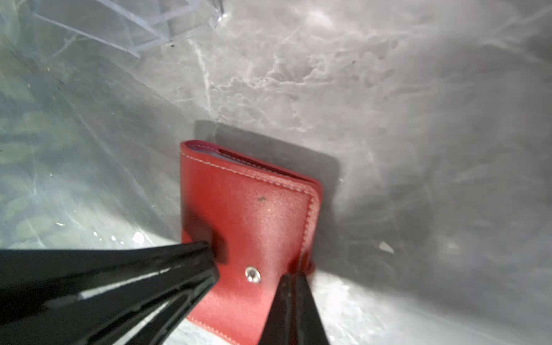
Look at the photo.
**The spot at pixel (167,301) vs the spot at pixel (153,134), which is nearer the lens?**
The spot at pixel (167,301).

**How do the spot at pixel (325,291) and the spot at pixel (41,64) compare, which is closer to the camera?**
The spot at pixel (325,291).

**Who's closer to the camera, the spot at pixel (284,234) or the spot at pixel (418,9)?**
The spot at pixel (418,9).

